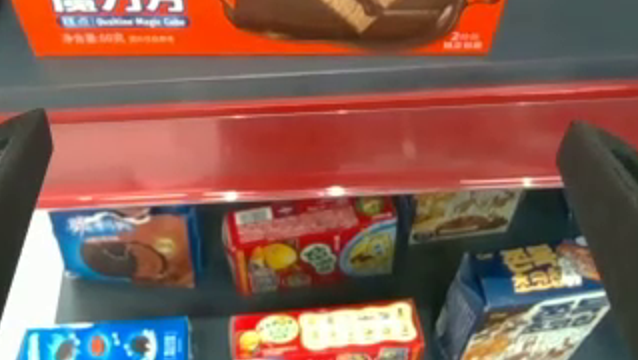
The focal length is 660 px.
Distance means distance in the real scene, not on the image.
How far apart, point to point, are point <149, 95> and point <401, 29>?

~3.5in

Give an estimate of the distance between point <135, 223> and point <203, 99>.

~13.1in

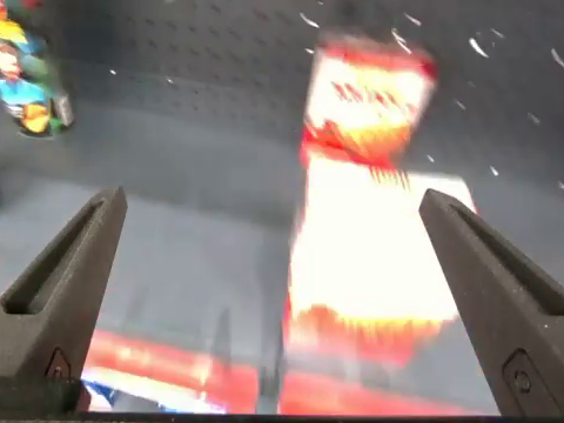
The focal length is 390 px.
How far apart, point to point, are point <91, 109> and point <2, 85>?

~4.2in

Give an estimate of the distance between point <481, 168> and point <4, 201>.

~20.7in

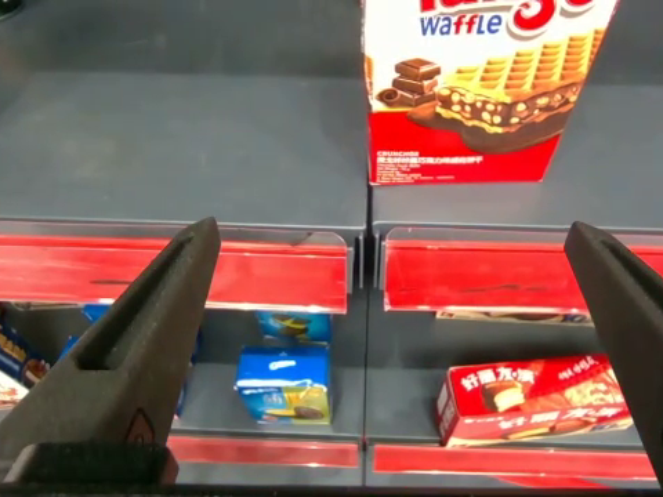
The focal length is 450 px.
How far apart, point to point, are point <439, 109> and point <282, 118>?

~4.6in

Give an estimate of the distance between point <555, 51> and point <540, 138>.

~1.8in

